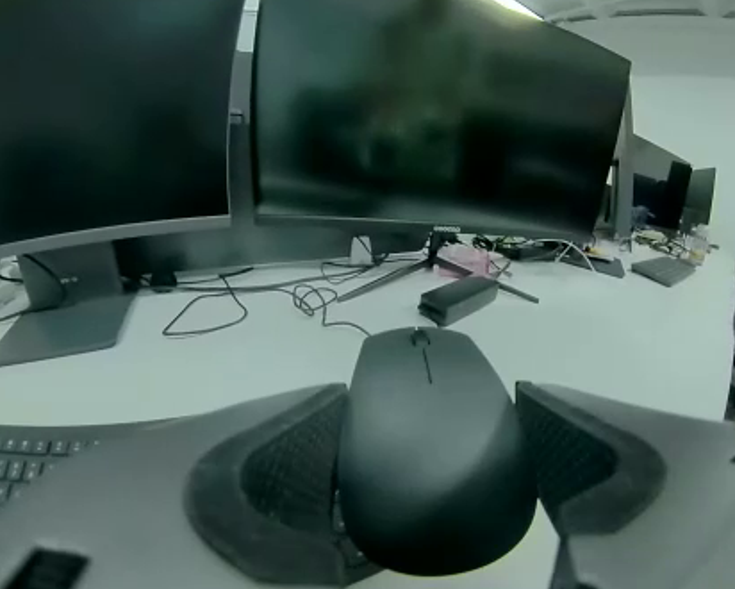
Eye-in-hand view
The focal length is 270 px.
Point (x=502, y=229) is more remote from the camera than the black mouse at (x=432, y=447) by 334 millimeters.
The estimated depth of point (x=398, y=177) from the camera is 373 millimeters.
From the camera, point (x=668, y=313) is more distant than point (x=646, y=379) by 114 millimeters.
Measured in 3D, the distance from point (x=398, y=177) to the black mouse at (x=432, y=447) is 370 millimeters.
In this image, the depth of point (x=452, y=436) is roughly 76 millimeters.
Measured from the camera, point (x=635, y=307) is 358 millimeters away.
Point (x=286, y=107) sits 326 millimeters from the camera.
